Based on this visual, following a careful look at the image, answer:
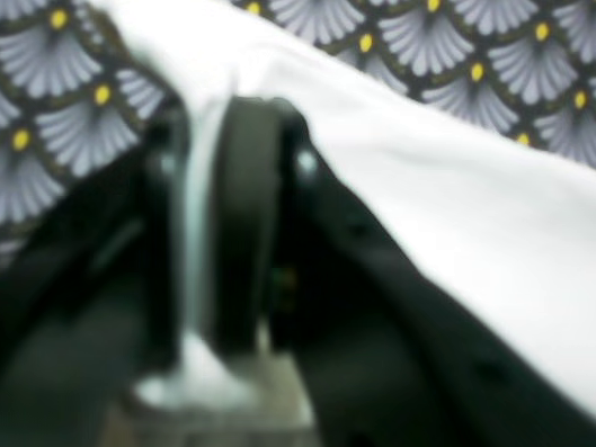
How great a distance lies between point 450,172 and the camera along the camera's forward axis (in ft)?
0.62

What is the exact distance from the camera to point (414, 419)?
0.222ft

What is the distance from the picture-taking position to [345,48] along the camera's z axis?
7.80 inches

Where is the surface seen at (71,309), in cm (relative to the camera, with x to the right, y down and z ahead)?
(-2.8, 1.0, 7.3)

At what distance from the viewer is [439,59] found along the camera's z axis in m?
0.21

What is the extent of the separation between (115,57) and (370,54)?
0.268ft

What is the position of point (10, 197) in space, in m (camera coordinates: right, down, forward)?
(-0.084, -0.007, 0.170)

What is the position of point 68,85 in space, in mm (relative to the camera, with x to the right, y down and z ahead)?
(-70, -42, 176)

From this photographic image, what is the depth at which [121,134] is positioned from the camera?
0.18 m

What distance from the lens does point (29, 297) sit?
6.8cm

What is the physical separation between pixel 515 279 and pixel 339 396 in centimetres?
12.2

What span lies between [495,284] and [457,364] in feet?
0.43

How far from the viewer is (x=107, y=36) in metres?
0.18

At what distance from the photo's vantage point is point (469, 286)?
188 mm

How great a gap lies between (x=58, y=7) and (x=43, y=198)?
0.06 m

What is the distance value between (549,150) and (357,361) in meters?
0.16

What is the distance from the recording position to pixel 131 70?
18.2cm
